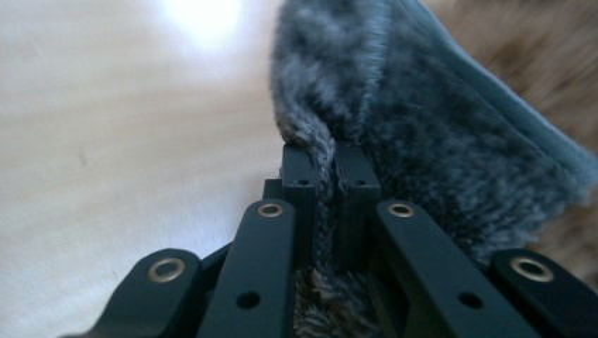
Which object lies further away from the lens, point x=192, y=75 or point x=198, y=248?

point x=192, y=75

What is the depth value of point x=158, y=213 (m)? No need to be exact. Digits only.

0.16

Based on this photo, what's the distance between point x=72, y=295 and point x=254, y=240 (m)? No need to be exact. Digits only.

0.12

